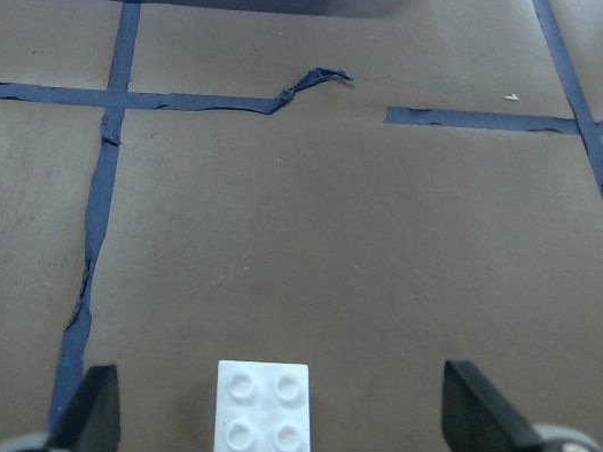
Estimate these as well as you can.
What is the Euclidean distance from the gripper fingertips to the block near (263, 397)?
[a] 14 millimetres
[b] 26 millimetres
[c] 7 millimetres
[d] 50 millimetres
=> [b] 26 millimetres
